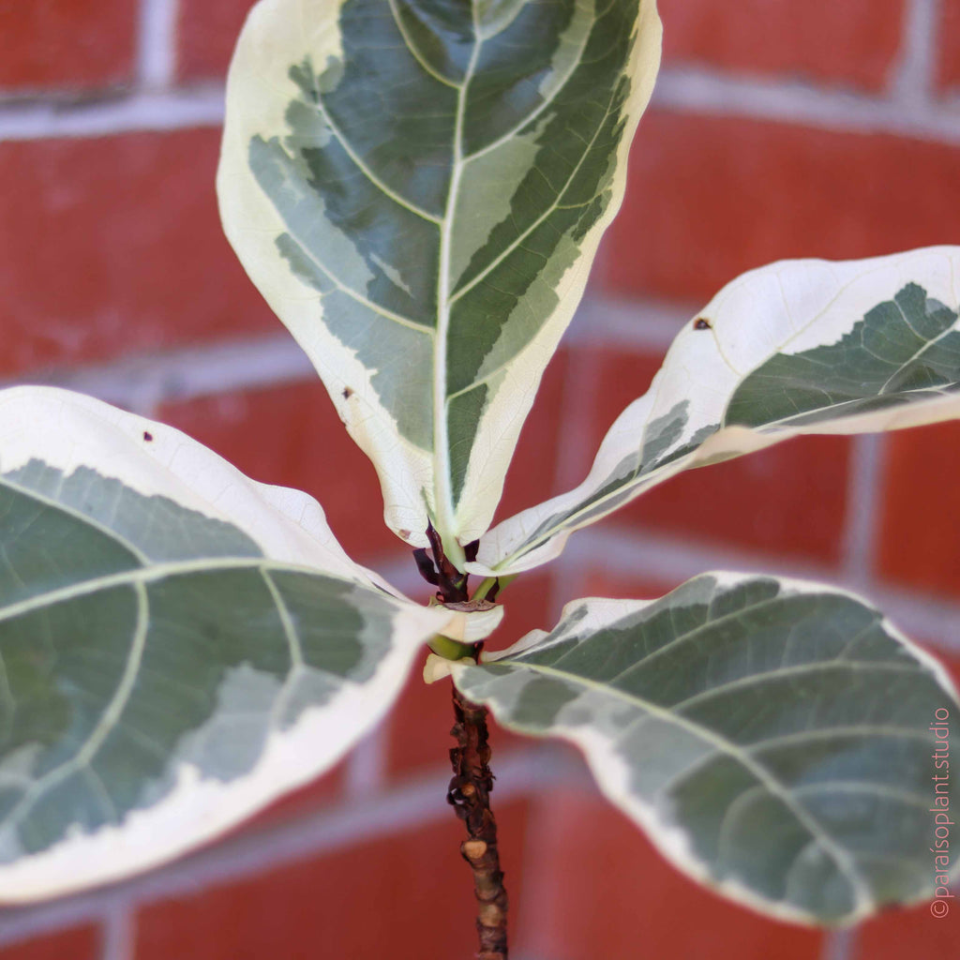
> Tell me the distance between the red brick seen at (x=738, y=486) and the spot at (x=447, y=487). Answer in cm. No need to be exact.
24 cm.
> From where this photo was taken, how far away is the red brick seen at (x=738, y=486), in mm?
615 mm.
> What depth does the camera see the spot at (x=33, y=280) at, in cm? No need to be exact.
50 cm.
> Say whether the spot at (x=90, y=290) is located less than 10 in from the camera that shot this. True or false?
False.
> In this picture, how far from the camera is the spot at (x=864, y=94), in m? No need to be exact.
0.57 m.
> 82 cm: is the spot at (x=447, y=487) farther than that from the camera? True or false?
False.
